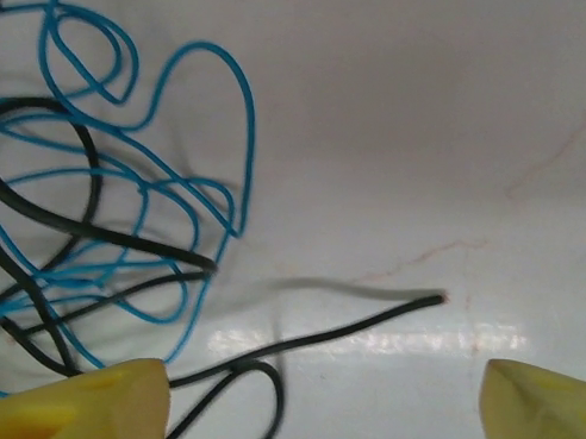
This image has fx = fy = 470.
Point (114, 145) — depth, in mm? About 155 mm
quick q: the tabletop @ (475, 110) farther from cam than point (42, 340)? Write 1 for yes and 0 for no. 0
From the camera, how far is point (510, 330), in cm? About 14.0 cm
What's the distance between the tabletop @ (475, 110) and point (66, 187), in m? About 0.135 m
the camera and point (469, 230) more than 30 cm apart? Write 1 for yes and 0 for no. 0
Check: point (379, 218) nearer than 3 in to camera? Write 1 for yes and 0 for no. 0
